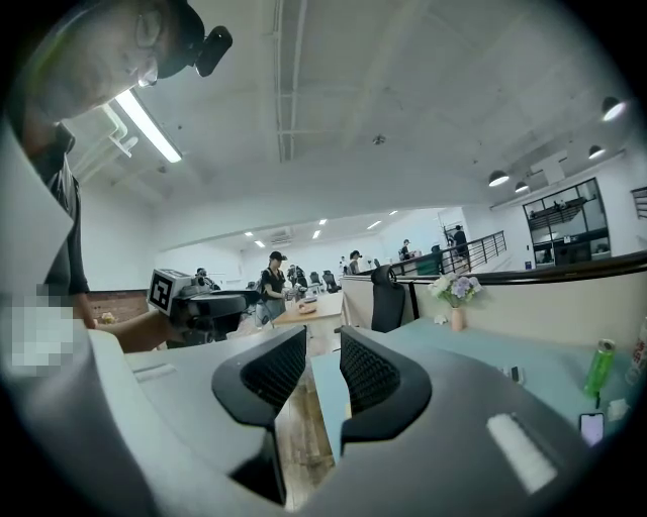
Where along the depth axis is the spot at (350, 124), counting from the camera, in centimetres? 220.0
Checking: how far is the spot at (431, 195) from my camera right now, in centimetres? 312.5
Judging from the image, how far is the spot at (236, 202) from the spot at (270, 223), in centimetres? 75.2
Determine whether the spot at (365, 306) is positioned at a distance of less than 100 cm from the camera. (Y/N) N.
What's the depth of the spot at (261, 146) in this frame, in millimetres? 2181
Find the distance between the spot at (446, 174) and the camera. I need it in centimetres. 320.0
